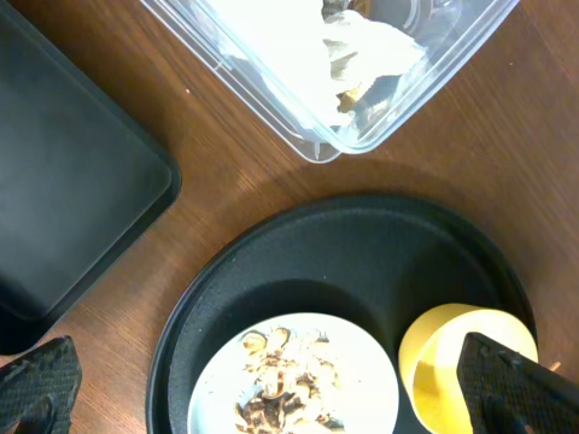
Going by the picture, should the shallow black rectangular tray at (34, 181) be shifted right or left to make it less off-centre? Right
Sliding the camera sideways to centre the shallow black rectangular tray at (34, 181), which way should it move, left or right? Left
